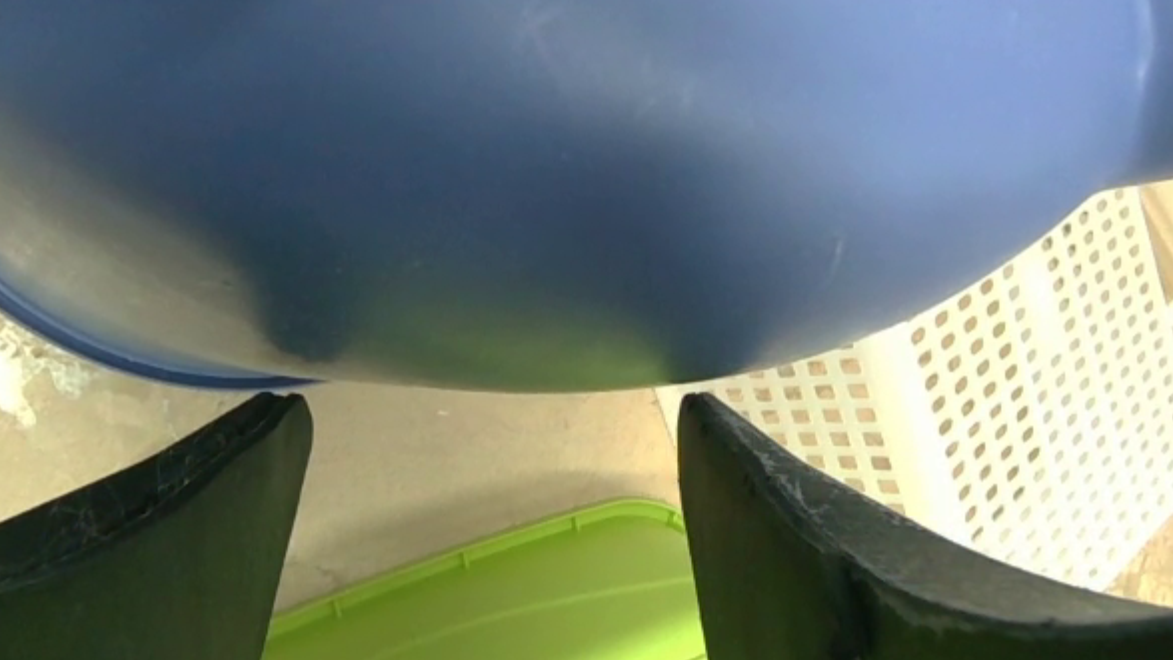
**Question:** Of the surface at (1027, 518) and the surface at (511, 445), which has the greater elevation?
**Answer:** surface at (1027, 518)

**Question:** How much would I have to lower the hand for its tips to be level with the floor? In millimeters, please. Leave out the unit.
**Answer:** 179

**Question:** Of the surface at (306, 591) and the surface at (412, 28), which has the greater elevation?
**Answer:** surface at (412, 28)

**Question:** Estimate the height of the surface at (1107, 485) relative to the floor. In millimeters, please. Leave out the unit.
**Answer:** 102

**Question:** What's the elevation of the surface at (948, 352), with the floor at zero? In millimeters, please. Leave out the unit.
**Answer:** 100

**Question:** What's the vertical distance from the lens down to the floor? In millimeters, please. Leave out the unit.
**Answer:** 314

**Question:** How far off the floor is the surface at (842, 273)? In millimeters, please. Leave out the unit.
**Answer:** 259

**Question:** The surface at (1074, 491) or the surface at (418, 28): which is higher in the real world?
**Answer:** surface at (418, 28)

